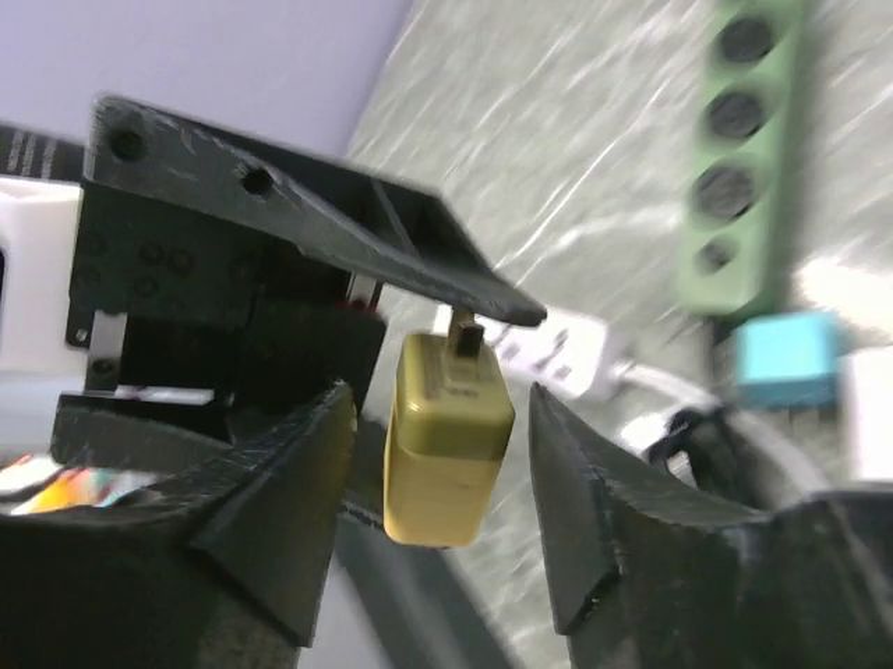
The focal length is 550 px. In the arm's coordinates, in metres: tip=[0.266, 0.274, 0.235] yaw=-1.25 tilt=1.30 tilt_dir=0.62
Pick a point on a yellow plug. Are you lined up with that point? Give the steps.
Yellow plug: at (454, 411)
Going straight down, the gripper lands at: (733, 447)
Gap right in the image ≈ 0.020 m (as if seen from straight overhead; perspective puts the point's pixel left of the landing spot)
Gap up in the image ≈ -0.008 m (as if seen from straight overhead; perspective puts the point's pixel above the landing spot)
Image right, in the arm's axes = (cos(yaw), sin(yaw)) = (cos(-1.25), sin(-1.25)) = (0.315, -0.949)
Image up, in the arm's axes = (-sin(yaw), cos(yaw)) = (0.949, 0.315)
Move = gap right × image right + gap up × image up = 0.020 × (0.315, -0.949) + (-0.008) × (0.949, 0.315) = (-0.001, -0.022) m
New position = tip + move = (0.266, 0.274) + (-0.001, -0.022) = (0.265, 0.252) m
Length of the move = √((-0.001)² + (-0.022)²) = 0.022 m
Lined up (within 0.02 m)? 0.022 ≥ 0.02, so no
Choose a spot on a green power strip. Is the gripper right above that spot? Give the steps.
Green power strip: at (736, 233)
Going straight down, the gripper lands at: (733, 447)
Gap right in the image ≈ 0.022 m
Gap up in the image ≈ 0.108 m
Image right, in the arm's axes = (cos(yaw), sin(yaw)) = (cos(-1.25), sin(-1.25)) = (0.315, -0.949)
Image up, in the arm's axes = (-sin(yaw), cos(yaw)) = (0.949, 0.315)
Move = gap right × image right + gap up × image up = 0.022 × (0.315, -0.949) + 0.108 × (0.949, 0.315) = (0.109, 0.013) m
New position = tip + move = (0.266, 0.274) + (0.109, 0.013) = (0.375, 0.287) m
Length of the move = √(0.109² + 0.013²) = 0.110 m
Lined up (within 0.02 m)? 0.110 ≥ 0.02, so no
